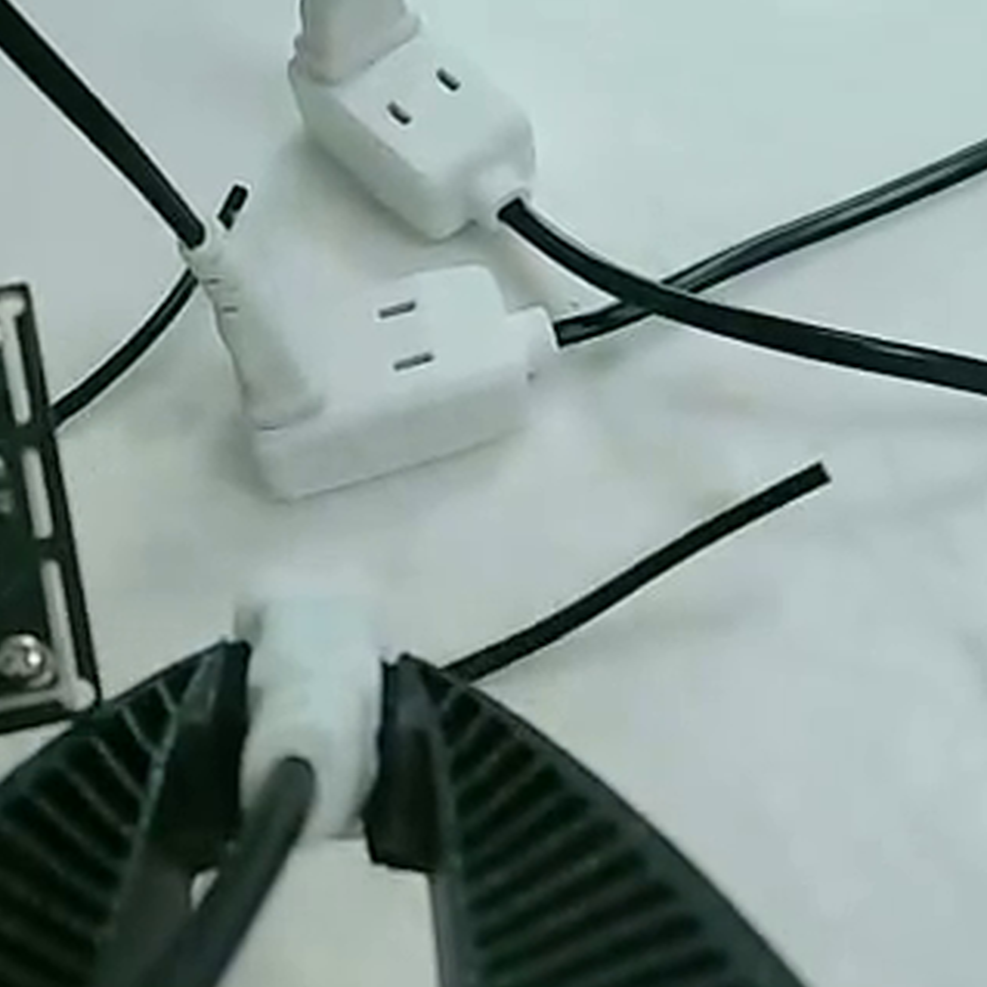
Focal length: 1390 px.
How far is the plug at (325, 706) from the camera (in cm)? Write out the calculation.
Actual span: about 1.2 cm
Edges: (249, 706), (379, 706)
Span in pixels = 379 - 249 = 130 px
Depth = focal length * actual span / span in pixels = 1390 * 1.2 / 130 = 12.8 cm
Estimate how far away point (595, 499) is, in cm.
25.5
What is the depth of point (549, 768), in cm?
11.0
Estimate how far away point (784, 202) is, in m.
0.282
